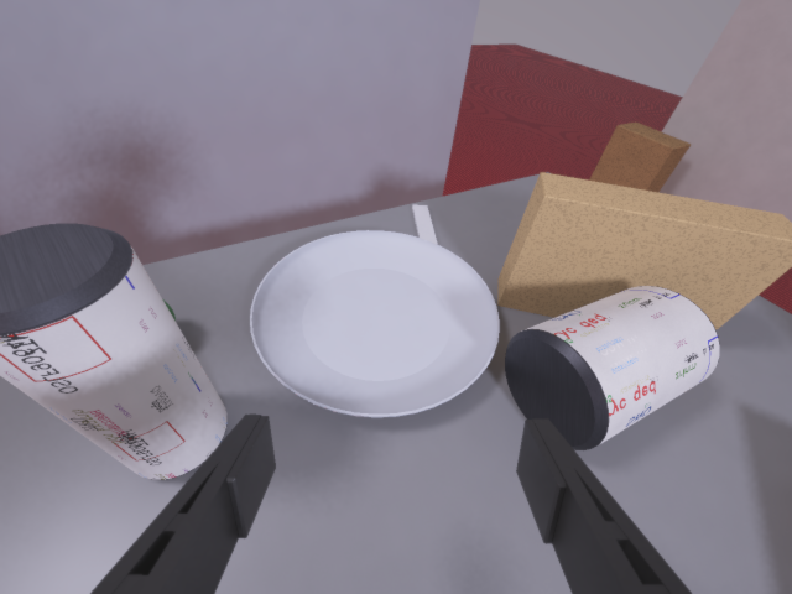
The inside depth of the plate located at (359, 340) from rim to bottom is 0.018 m.
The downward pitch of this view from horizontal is 45°.
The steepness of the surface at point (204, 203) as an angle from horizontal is 90°.
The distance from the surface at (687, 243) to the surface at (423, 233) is 0.216 m.
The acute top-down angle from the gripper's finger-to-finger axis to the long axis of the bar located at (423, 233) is 85°.
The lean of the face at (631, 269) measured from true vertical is 0°.
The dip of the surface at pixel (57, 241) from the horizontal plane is 0°.
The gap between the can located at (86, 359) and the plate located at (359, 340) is 0.031 m.
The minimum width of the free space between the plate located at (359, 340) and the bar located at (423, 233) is 0.019 m.
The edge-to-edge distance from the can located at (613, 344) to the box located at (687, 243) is 0.006 m.
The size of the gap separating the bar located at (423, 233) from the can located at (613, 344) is 0.149 m.
